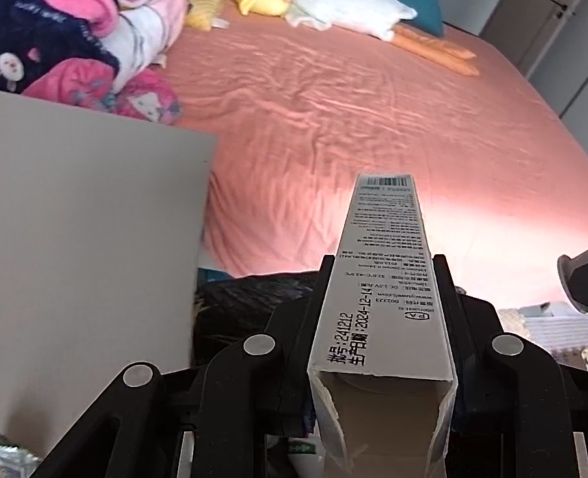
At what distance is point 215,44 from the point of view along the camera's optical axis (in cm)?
103.3

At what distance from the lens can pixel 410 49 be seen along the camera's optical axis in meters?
1.428

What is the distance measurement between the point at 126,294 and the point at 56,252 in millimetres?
64

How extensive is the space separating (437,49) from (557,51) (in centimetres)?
135.0

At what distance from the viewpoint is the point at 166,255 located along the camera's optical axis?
287mm

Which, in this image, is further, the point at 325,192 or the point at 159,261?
the point at 325,192

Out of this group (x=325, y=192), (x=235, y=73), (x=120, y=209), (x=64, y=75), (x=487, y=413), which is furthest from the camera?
(x=235, y=73)

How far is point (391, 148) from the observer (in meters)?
0.966

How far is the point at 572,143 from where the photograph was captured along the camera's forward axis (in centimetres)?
134.0

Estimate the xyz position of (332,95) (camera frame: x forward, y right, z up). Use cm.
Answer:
(104.5, 9.8, 39.1)

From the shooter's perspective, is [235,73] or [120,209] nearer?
[120,209]

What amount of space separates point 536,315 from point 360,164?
102.5cm

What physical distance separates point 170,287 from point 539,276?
1.165 metres

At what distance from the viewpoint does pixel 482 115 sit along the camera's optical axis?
1.239 metres

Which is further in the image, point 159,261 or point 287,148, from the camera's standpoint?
point 287,148

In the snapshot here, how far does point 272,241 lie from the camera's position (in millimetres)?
904

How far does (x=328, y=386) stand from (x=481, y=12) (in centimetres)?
450.3

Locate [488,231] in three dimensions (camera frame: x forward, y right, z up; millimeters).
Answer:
(945, 496, 12)

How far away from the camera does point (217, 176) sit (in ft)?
2.572

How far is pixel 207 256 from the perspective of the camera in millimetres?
933

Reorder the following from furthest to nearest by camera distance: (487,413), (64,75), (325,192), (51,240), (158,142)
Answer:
(325,192) → (64,75) → (158,142) → (51,240) → (487,413)

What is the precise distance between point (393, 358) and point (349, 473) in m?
0.030

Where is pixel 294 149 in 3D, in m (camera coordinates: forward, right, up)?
(0.860, -0.002, 0.194)
